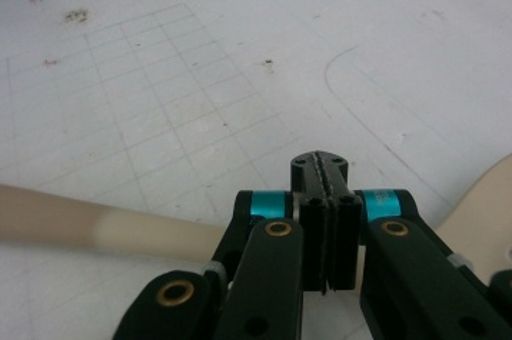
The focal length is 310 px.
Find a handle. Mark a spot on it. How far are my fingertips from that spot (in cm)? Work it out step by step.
Where the fingertips would meet: pixel (309, 186), depth ≈ 11.2 cm
Handle: pixel (67, 223), depth ≈ 11.5 cm
Forward = object depth − fingertip depth = 11.5 − 11.2 = 0.3 cm
Right of the fingertips ≈ -9.0 cm
Down from the fingertips ≈ 1.4 cm
Distance = √(forward² + right² + down²) = √(0.3² + (-9.0)² + 1.4²) = 9.1 cm
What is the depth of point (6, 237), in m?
0.122
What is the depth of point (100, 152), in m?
0.148
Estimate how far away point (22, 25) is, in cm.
22.2
